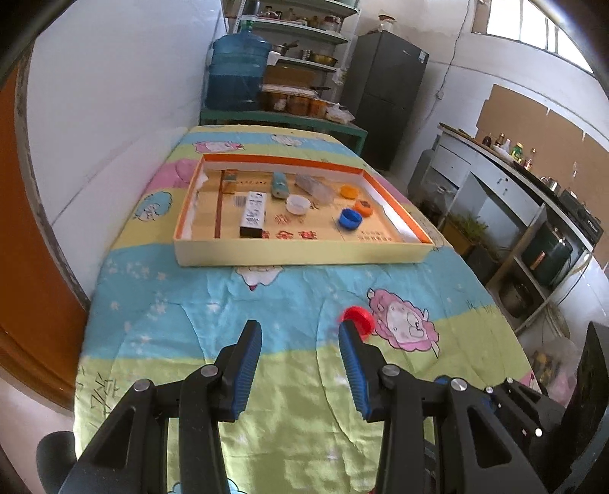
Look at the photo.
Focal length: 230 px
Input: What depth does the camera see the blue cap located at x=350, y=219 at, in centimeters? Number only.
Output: 31.2
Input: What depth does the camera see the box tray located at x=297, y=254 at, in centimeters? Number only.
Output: 22.2
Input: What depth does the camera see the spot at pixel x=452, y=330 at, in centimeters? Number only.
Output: 21.6
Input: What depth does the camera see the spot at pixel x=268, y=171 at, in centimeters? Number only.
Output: 37.9
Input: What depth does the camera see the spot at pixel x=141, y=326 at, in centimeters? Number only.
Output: 14.9
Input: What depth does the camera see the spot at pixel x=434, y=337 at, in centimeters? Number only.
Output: 20.3
